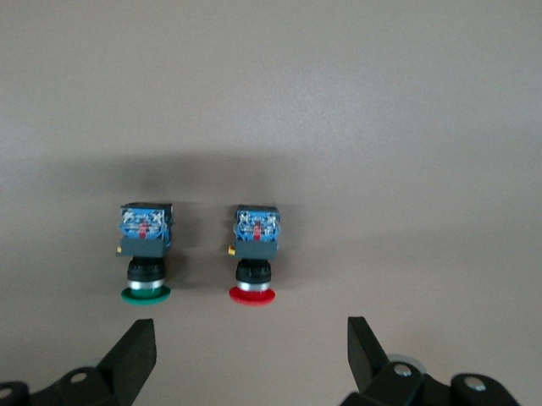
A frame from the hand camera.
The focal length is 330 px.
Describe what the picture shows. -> Two push-button switches, one green and one red, lie on a plain pale surface in front of a black gripper's fingers.
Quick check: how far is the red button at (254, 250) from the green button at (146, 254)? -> Straight line: 83 mm.
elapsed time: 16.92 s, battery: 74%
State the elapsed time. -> 16.92 s
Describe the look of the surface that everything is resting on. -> Plain, smooth and pale grey-beige
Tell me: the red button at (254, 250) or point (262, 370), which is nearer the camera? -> I'd say the red button at (254, 250).
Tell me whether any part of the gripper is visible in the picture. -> Yes, dark gripper fingers are visible at the bottom edge.
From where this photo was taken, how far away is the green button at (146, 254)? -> 252 mm from the camera.
